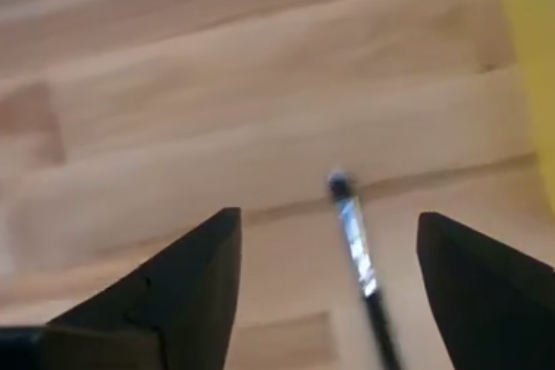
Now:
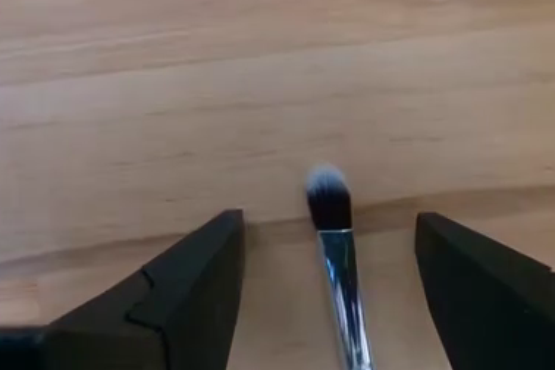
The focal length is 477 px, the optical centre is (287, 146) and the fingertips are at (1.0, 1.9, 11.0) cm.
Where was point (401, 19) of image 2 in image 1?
[369, 87]
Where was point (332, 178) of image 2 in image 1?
[339, 175]
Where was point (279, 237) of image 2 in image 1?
[317, 207]
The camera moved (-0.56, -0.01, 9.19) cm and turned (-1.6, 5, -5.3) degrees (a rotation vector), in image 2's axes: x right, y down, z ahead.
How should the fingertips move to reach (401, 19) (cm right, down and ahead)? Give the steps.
Match in image 1: (369, 87)
Lens distortion: small
Corrected for the turn = (369, 87) rotated by (1.6, -5, 5.3) degrees = (333, 80)
Shift in x = 333 − 401 = -68 px
Pixels from centre = 333 − 287 = 46 px
Depth = (focal length × move right − pixels from centre × move ahead) ÷ shift = (477 × (-0.56) − 46 × 9.19) ÷ (-68) = (-267.12 − 422.74) ÷ (-68) = -689.86 ÷ (-68) = 10.1 cm
Right of the camera = (x − centre x) × depth ÷ focal length = (401 − 287) × 10.1 ÷ 477 = 2.4 cm
Down from the camera = (y − centre y) × depth ÷ focal length = (19 − 146) × 10.1 ÷ 477 = -2.7 cm
From the fingertips = (right, down, depth) − fingertips = (2.4, -2.7, 10.1) − (1.0, 1.9, 11.0) = (1.4, -4.6, -0.9) cm
If I closed now, would that point be between the fingertips? no
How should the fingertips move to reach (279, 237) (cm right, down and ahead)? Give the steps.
Match in image 1: (317, 207)
Lens distortion: small
Corrected for the turn = (317, 207) rotated by (1.6, -5, 5.3) degrees = (270, 194)
Shift in y = 194 − 237 = -43 px
Pixels from centre = 194 − 146 = 48 px
Depth = (focal length × move down − pixels from centre × move ahead) ÷ shift = (477 × (-0.01) − 48 × 9.19) ÷ (-43) = (-4.77 − 441.12) ÷ (-43) = -445.89 ÷ (-43) = 10.4 cm
Right of the camera = (x − centre x) × depth ÷ focal length = (279 − 287) × 10.4 ÷ 477 = -0.2 cm
Down from the camera = (y − centre y) × depth ÷ focal length = (237 − 146) × 10.4 ÷ 477 = 2.0 cm
From the fingertips = (right, down, depth) − fingertips = (-0.2, 2.0, 10.4) − (1.0, 1.9, 11.0) = (-1.2, 0.1, -0.6) cm
If I closed now, would that point be between the fingertips? yes
